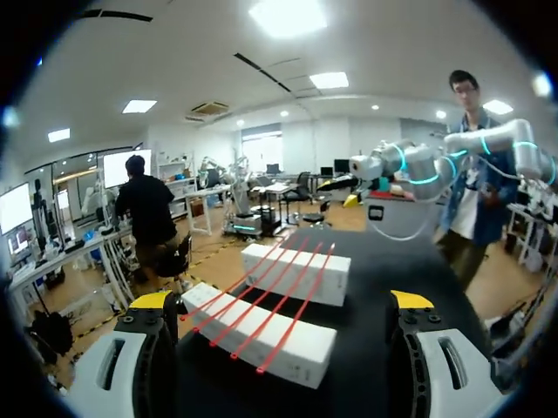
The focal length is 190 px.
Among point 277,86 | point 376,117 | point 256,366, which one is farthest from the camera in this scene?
point 376,117

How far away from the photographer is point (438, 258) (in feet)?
1.680

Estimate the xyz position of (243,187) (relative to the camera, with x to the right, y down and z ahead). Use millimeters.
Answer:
(-670, -471, 3072)

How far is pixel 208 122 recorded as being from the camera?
429.4 centimetres

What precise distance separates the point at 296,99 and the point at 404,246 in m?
3.852

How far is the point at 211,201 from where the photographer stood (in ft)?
17.259

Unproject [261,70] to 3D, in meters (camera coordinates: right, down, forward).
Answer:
(-0.330, -2.183, 2.125)

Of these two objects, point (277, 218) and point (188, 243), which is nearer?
point (188, 243)

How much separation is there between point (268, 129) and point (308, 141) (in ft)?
4.502

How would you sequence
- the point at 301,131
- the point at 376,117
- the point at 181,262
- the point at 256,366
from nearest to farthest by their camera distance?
the point at 256,366 < the point at 181,262 < the point at 376,117 < the point at 301,131

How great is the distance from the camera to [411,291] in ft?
1.295

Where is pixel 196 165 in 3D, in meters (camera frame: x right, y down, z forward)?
(-2.484, -1.447, 4.762)

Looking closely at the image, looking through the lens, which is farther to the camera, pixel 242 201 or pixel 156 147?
pixel 156 147

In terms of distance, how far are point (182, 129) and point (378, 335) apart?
18.093 feet

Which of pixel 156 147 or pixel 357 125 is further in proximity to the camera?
pixel 357 125

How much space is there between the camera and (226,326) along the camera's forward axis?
0.238m

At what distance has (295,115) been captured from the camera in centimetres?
452.0

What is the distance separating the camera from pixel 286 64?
6.566 feet

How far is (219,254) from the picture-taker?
7.755ft

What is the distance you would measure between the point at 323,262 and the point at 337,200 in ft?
16.000

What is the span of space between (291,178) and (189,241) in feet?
13.712

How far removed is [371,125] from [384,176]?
4.932 meters

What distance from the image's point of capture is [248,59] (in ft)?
5.834
